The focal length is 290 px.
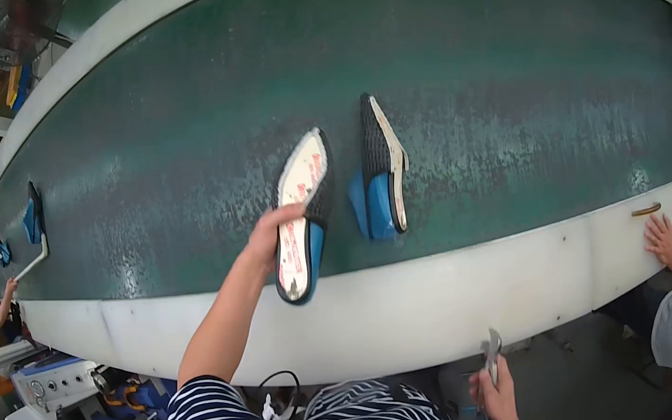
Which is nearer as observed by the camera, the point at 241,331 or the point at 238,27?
the point at 241,331

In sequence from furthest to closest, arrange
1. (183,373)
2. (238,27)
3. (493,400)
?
(238,27) → (493,400) → (183,373)

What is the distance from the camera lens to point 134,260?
2.237 ft

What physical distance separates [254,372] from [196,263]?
29.4 centimetres

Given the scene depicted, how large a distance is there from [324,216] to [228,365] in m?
0.266

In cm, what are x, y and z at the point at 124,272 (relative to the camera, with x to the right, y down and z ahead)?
(-64.4, 18.7, 69.2)

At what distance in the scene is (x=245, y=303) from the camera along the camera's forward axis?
38.9 cm

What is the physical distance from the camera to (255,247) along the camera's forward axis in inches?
15.98

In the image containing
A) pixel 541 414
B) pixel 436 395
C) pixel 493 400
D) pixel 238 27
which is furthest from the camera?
pixel 541 414

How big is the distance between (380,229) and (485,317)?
0.295 meters

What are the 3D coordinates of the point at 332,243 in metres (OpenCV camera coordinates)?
(-0.007, 0.073, 0.630)

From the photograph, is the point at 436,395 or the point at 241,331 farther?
the point at 436,395

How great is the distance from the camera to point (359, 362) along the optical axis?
1.780 ft

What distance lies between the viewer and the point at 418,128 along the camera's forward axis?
0.571 m

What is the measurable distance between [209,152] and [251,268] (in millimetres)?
377

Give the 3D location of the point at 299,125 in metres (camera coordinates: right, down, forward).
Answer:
(-0.080, -0.181, 0.603)

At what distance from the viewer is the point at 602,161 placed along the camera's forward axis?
0.504 m

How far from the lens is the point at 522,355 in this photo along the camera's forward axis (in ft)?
3.901

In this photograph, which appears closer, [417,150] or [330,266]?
[417,150]

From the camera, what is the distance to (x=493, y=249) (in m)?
0.519

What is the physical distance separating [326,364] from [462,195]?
0.457m

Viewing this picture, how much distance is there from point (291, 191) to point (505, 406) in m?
0.515

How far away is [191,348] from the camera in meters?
0.343
